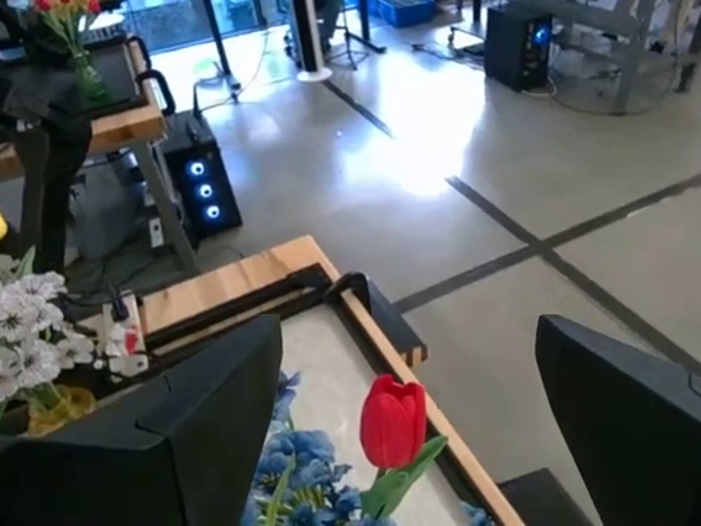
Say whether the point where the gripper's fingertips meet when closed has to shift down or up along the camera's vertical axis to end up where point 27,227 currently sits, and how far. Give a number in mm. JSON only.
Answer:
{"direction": "up", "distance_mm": 59}

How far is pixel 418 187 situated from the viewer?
244.9 centimetres

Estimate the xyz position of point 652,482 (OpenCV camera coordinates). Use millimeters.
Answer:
(46, 33, 69)

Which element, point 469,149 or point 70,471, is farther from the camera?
point 469,149

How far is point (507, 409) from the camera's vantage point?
145.4 centimetres

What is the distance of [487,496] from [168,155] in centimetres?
196.1

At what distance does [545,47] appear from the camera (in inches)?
118.88

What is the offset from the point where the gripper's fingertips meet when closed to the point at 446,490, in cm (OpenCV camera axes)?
(9.0, 23.6, 41.5)

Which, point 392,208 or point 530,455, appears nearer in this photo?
point 530,455

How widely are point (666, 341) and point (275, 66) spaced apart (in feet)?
11.905

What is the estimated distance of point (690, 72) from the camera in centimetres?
278.1

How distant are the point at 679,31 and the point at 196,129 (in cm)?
282.4

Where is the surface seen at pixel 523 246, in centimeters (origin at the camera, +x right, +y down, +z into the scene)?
(75.0, -7.3, 201.1)

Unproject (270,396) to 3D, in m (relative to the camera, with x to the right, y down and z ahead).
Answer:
(-0.016, 0.027, 0.097)

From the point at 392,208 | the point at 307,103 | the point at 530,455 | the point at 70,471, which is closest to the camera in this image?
the point at 70,471

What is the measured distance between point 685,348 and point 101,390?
170.3cm

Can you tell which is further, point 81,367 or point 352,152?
point 352,152

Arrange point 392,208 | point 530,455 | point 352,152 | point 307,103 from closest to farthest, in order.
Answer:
1. point 530,455
2. point 392,208
3. point 352,152
4. point 307,103

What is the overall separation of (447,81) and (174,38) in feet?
7.896

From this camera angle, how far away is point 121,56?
195.9 cm

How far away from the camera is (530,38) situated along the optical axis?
294.9 centimetres

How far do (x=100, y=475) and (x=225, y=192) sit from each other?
2.313 meters

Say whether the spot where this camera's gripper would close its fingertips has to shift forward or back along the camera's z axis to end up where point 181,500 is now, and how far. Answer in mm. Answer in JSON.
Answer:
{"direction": "back", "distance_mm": 46}

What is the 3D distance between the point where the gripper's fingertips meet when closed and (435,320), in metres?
1.700

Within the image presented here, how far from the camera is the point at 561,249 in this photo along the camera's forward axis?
77.29 inches

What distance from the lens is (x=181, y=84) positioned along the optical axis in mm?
3917

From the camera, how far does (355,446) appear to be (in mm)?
579
